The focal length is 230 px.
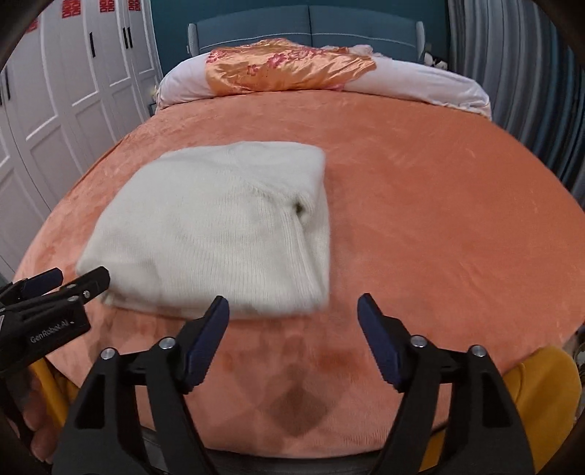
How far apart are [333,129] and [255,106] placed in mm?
336

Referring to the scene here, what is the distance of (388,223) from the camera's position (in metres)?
0.240

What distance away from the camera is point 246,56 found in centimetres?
72.5

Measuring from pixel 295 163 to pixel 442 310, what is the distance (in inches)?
8.23

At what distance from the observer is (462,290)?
170 mm

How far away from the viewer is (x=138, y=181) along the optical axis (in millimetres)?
220

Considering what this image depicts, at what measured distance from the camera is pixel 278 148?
271mm

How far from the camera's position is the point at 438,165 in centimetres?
33.4

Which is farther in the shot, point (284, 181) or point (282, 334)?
point (284, 181)

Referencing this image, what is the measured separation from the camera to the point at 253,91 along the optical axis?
829 mm

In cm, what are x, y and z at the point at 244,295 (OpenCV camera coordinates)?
(-3.3, 4.0, 15.1)

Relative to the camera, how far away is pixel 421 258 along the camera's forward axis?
20.4cm

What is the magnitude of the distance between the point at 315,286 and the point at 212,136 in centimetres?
46.5

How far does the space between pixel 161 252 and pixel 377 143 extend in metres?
0.404

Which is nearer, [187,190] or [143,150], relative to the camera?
[187,190]

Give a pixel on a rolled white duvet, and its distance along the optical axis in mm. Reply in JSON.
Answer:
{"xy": [420, 84], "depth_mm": 685}

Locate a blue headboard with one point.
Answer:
(311,26)

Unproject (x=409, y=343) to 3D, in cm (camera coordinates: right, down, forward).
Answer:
(4.3, 3.9, 6.8)

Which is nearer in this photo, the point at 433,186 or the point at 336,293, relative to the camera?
the point at 336,293

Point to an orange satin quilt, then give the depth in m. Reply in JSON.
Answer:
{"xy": [285, 69], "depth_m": 0.733}
